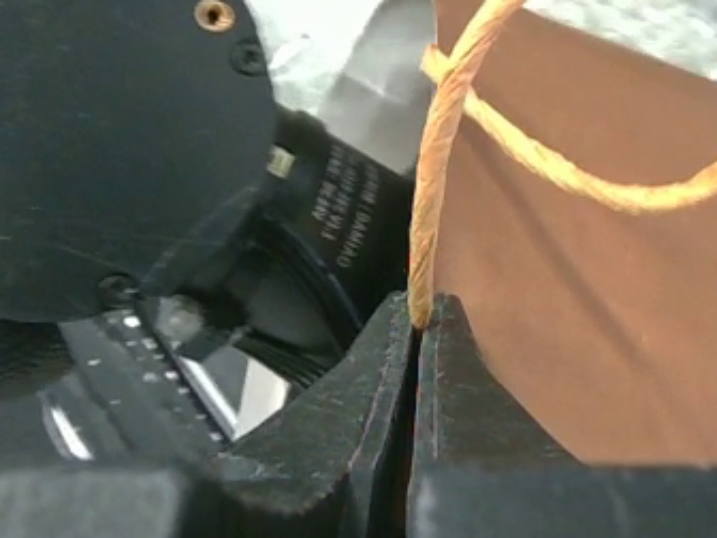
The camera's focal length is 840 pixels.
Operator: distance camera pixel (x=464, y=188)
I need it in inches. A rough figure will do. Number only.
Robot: 6
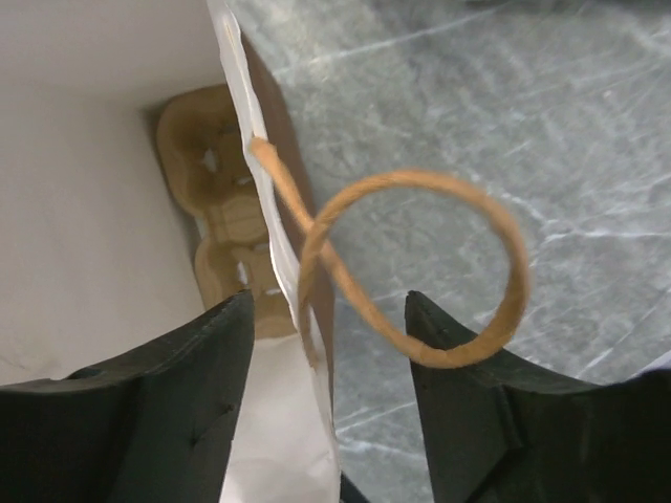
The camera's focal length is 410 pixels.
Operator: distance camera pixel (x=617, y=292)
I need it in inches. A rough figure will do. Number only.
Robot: 16
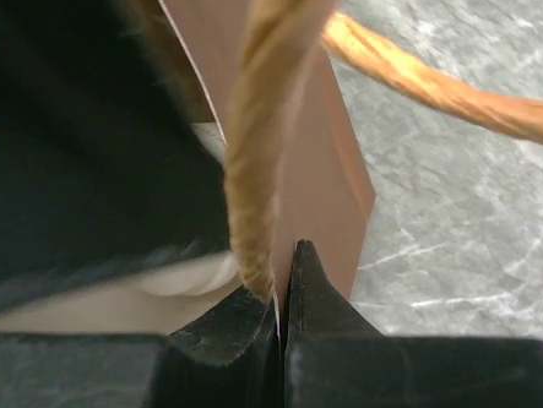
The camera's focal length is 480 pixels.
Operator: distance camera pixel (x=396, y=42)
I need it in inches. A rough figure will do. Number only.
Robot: 14
